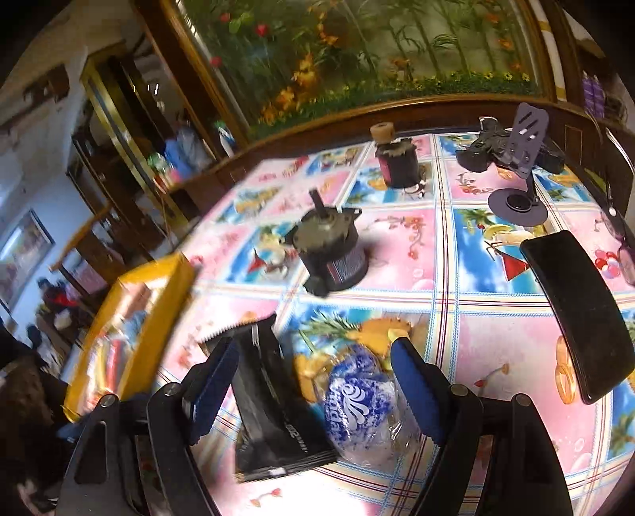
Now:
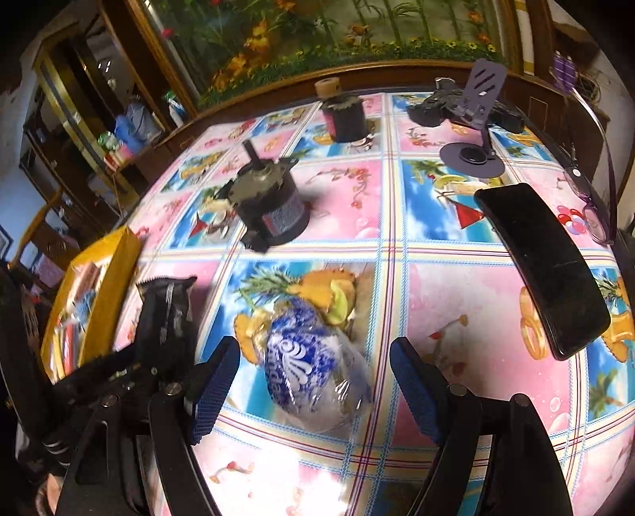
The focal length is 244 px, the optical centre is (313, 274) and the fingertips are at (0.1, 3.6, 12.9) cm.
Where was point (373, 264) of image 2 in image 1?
[428, 315]
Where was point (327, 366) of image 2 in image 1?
[382, 408]
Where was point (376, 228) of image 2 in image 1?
[430, 279]
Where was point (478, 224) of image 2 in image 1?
[523, 276]
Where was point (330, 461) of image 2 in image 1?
[374, 493]
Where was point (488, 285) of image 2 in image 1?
[529, 335]
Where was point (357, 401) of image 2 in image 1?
[406, 441]
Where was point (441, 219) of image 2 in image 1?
[490, 270]
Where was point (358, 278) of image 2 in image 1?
[414, 328]
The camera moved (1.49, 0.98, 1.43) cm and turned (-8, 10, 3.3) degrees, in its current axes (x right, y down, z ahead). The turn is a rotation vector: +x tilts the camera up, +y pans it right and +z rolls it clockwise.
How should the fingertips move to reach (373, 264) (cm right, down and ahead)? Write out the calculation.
Same point in image 1: (428, 315)
Lens distortion: too large to triangulate
Depth by eye ≈ 17.8 cm
Right of the camera = (x − centre x) × depth ÷ focal length = (373 − 313) × 17.8 ÷ 244 = 4.4 cm
Down from the camera = (y − centre y) × depth ÷ focal length = (264 − 274) × 17.8 ÷ 244 = -0.7 cm
From the fingertips = (right, down, depth) − fingertips = (4.4, -0.7, 17.8) − (0.1, 3.6, 12.9) = (4.3, -4.3, 4.9) cm
Is that point where the fingertips would close? no
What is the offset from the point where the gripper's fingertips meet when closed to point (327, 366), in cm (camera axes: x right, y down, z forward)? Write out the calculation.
Same point in image 1: (382, 408)
Lens distortion: too large to triangulate
Depth by eye ≈ 11.0 cm
Right of the camera ≈ 0.6 cm
Down from the camera ≈ 4.4 cm
From the fingertips = (right, down, depth) − fingertips = (0.6, 4.4, 11.0) − (0.1, 3.6, 12.9) = (0.5, 0.8, -1.9) cm
Is that point where the fingertips would close? yes
